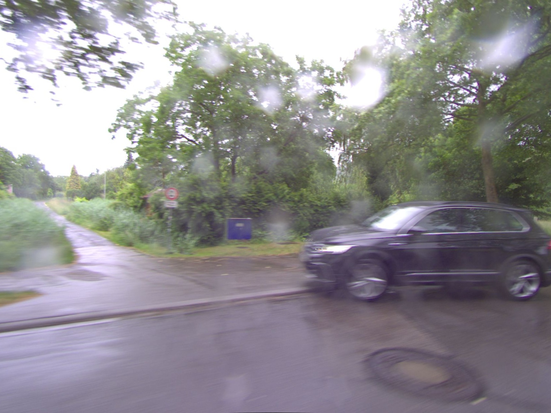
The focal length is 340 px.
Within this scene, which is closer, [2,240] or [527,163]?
[2,240]

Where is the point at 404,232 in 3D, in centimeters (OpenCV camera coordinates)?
(207, 41, 547)

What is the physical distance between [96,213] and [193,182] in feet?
41.9

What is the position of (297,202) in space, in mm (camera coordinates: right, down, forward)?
(1399, -207, 21377)

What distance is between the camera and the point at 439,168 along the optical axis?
31.2 metres

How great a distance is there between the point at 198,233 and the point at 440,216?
577 inches

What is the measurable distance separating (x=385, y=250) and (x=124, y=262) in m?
10.5

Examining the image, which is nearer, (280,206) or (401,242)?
(401,242)

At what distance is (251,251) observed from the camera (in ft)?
50.9

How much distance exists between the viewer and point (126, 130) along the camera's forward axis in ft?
79.4

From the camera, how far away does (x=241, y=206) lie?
63.1 ft

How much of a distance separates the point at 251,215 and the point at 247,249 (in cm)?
394

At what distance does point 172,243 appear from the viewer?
18.2 metres

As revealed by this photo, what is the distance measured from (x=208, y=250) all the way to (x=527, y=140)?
24.2m

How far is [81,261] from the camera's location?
44.1 feet

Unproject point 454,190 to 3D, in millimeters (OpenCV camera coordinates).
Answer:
(16436, -1382, 31190)

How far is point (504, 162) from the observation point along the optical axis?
101 feet

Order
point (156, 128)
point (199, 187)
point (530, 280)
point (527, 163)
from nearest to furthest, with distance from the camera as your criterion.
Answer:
1. point (530, 280)
2. point (199, 187)
3. point (156, 128)
4. point (527, 163)

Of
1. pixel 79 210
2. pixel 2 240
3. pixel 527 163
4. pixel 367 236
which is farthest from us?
pixel 79 210

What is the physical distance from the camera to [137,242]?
1834cm

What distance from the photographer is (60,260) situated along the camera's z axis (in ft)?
43.0

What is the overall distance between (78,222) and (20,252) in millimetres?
18861

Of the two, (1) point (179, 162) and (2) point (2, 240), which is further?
(1) point (179, 162)
